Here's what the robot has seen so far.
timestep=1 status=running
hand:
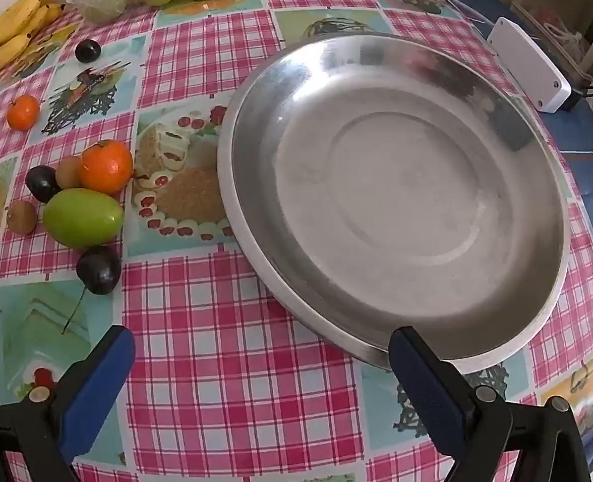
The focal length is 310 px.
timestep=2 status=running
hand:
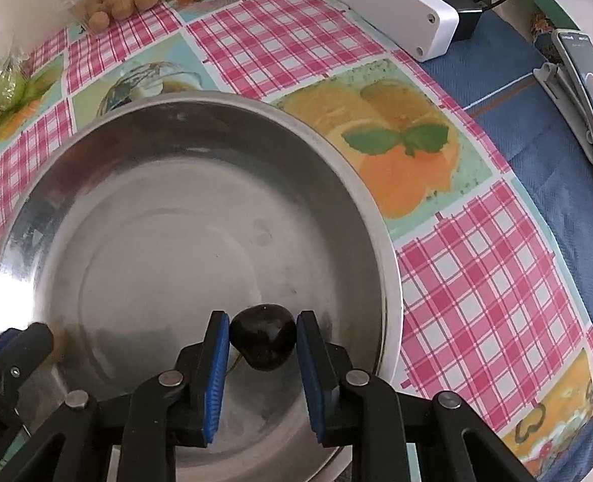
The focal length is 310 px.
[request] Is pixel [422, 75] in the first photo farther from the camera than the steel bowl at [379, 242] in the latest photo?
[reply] Yes
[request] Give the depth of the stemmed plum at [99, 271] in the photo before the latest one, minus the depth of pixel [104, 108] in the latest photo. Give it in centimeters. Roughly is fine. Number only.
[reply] -5
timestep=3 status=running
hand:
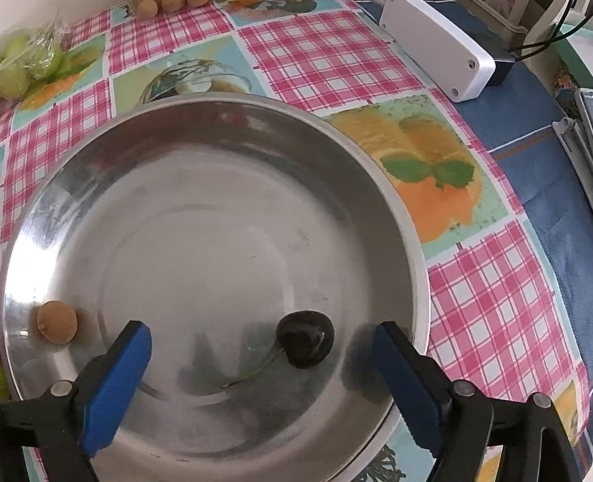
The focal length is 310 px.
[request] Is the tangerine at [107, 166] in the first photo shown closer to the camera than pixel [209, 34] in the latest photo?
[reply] Yes
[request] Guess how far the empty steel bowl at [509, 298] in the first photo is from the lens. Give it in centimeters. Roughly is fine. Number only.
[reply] 16
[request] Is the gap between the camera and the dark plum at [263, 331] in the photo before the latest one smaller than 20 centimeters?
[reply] Yes
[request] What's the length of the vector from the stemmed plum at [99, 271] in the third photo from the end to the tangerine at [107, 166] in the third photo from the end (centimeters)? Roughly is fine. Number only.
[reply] 6
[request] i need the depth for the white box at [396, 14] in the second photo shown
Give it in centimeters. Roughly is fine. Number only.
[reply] 18
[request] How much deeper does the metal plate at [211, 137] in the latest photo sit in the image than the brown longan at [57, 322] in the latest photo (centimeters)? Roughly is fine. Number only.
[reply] 5
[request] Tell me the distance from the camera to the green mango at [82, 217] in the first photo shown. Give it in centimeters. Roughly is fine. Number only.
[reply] 14
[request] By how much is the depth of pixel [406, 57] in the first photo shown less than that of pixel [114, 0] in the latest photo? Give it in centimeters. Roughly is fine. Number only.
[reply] 7
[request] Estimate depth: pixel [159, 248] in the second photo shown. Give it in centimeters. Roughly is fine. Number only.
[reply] 16
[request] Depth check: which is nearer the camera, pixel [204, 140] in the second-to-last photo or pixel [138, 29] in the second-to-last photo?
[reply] pixel [204, 140] in the second-to-last photo
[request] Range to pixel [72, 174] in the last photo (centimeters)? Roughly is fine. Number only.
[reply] 15
